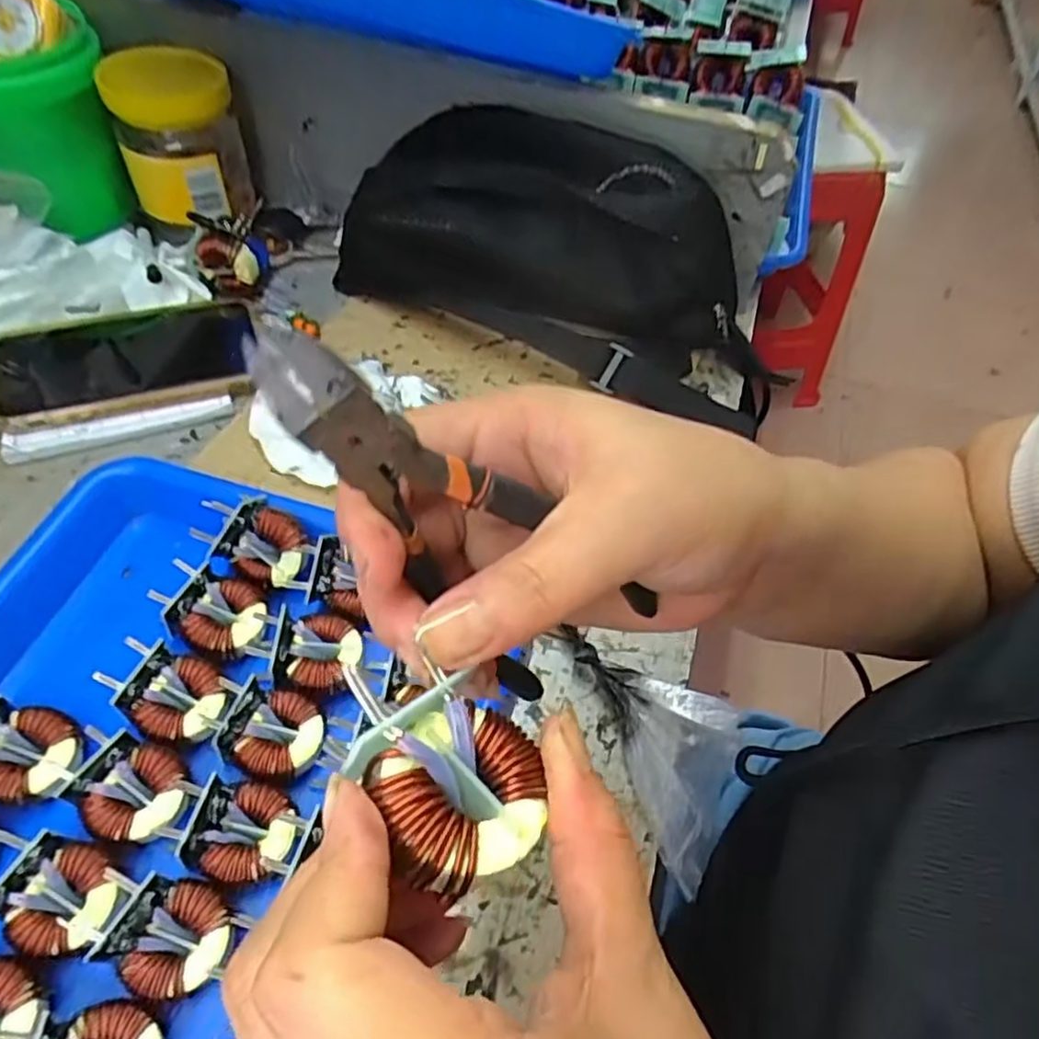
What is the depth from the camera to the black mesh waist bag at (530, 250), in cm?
46.7
